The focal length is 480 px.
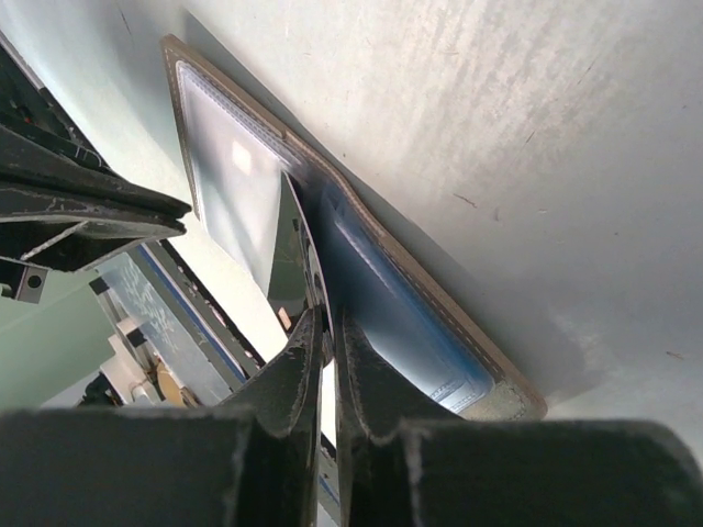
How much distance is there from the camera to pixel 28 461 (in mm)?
30

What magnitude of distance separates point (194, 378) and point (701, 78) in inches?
23.07

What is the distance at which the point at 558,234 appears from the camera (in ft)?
0.30

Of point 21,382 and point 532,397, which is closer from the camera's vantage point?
point 532,397

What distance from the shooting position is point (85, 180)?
0.557ft

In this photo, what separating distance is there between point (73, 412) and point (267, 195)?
0.406ft

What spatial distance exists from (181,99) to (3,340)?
1723 millimetres

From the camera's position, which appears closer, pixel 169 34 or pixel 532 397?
pixel 532 397

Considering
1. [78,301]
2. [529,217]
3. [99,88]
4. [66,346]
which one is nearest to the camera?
[529,217]

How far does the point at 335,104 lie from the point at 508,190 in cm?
5.0

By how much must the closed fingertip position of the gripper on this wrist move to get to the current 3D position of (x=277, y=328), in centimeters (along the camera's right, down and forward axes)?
(-3.3, 1.8, 10.3)

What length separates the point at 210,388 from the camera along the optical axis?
52.1 centimetres

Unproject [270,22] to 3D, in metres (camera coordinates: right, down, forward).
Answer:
(-0.021, -0.063, 0.122)

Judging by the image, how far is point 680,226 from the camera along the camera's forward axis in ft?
0.25

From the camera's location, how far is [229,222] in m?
0.19

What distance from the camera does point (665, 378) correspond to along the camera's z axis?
92 mm

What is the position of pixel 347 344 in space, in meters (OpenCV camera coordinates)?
(-0.001, 0.018, 0.108)

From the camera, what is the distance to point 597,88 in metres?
0.07

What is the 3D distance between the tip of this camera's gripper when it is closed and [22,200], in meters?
0.12

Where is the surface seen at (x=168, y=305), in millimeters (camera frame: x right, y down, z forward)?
(-171, 39, 435)

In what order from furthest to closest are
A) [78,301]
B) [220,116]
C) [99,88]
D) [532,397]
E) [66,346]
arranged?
1. [66,346]
2. [78,301]
3. [99,88]
4. [220,116]
5. [532,397]

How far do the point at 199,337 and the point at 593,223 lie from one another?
0.37 m

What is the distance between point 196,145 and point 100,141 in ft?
0.67

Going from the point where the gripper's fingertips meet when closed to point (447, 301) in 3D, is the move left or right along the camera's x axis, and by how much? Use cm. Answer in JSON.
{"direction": "right", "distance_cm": 3.2}

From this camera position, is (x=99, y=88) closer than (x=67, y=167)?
No

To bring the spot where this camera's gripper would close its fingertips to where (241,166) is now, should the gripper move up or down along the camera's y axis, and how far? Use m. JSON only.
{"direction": "up", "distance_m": 0.049}

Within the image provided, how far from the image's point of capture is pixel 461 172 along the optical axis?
10.2 cm
